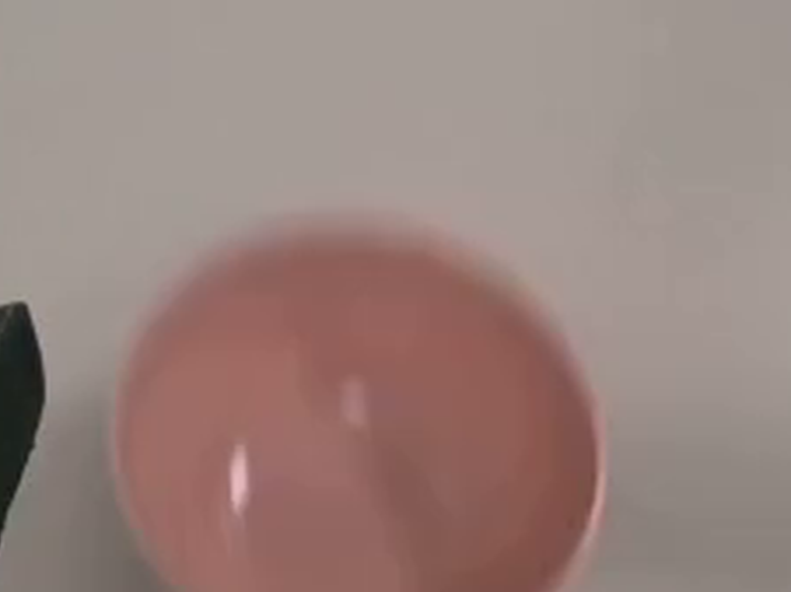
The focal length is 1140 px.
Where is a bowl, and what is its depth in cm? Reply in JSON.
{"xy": [355, 457], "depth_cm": 40.7}
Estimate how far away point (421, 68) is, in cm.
53.6
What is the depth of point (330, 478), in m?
0.403
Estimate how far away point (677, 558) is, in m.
0.426
